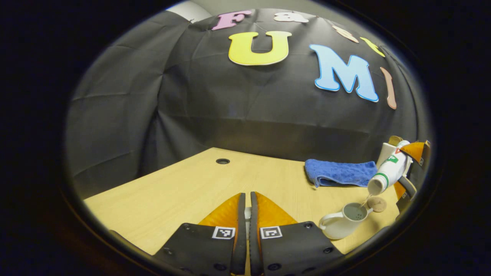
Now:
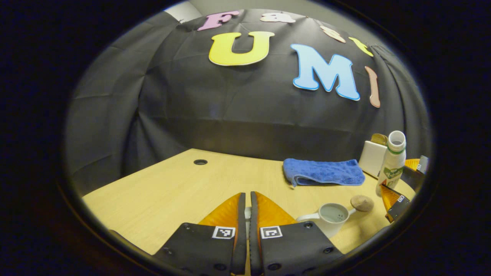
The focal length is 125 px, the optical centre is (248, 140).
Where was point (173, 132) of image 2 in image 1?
[194, 131]
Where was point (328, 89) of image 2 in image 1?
[349, 90]
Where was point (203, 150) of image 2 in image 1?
[225, 149]
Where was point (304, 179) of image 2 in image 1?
[326, 180]
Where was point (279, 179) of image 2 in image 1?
[302, 180]
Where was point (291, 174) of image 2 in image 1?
[314, 175]
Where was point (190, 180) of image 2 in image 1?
[214, 180]
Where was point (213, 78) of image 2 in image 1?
[235, 77]
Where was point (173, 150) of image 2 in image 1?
[194, 149]
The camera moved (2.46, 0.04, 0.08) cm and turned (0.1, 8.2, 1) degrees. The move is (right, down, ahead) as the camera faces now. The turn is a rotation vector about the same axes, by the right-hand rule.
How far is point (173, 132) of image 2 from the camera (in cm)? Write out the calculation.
Match in image 1: (194, 131)
Lens distortion: too large to triangulate
Estimated depth ≈ 64.8 cm
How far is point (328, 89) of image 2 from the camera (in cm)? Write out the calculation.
Match in image 1: (349, 90)
Lens distortion: too large to triangulate
Estimated depth ≈ 47.1 cm
